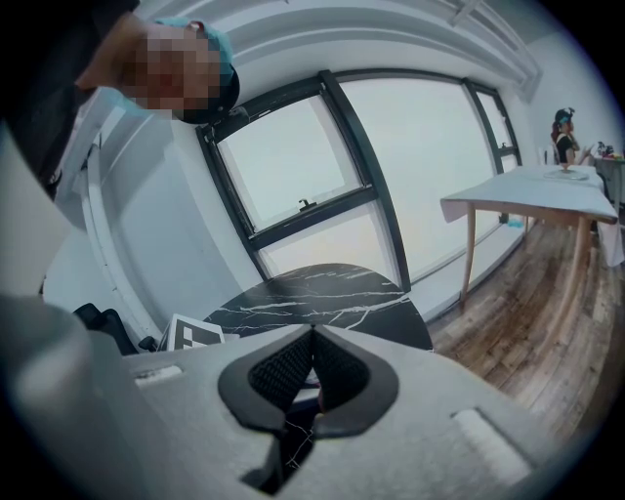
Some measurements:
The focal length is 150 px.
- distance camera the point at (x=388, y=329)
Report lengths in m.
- Approximately 0.216 metres.
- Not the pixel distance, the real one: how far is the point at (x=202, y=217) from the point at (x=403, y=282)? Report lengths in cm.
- 133.6 centimetres or so.
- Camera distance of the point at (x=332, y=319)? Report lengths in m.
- I'd estimate 0.295 metres.
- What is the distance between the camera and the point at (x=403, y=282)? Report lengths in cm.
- Its depth is about 101.6 centimetres.
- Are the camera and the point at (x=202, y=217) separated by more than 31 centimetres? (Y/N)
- Y.
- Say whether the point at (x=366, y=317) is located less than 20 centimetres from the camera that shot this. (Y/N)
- N.
